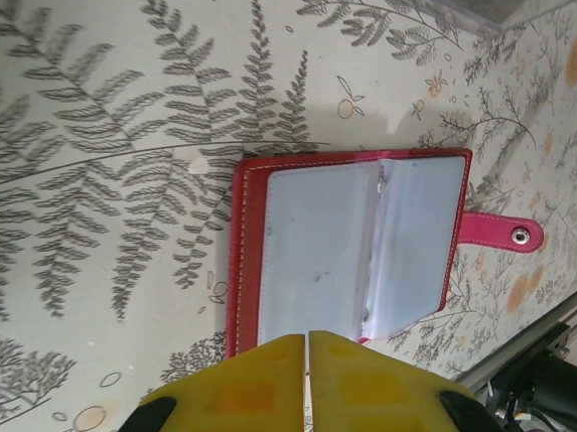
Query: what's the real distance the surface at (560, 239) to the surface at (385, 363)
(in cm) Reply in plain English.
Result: Straight line: 41.5 cm.
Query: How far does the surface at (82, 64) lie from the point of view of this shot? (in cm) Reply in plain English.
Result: Roughly 10.1 cm.
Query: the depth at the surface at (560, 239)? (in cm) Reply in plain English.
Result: The depth is 39.5 cm.
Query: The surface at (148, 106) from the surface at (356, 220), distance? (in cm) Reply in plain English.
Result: About 9.6 cm.
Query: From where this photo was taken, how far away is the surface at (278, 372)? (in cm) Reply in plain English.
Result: It's 7.2 cm away.
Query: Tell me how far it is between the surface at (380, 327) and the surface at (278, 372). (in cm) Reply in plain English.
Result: roughly 14.9 cm
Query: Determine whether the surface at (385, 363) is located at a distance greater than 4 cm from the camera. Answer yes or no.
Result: yes
